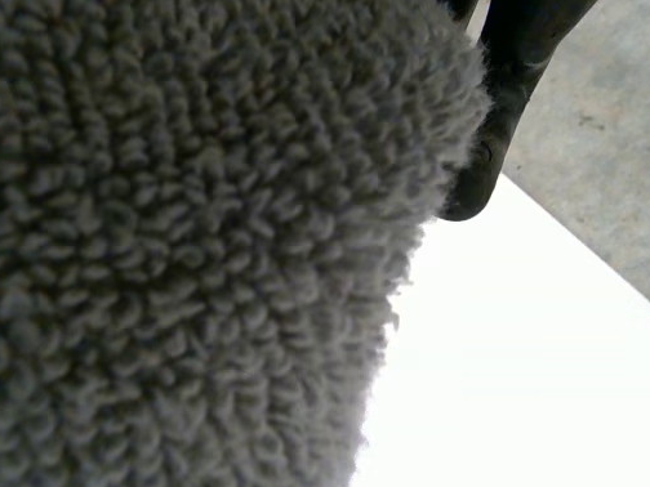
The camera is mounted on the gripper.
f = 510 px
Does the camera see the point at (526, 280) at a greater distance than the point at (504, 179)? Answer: No.
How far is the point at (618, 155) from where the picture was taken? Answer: It's 0.597 meters away.
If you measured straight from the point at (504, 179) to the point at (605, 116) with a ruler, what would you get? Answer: ~0.126 meters
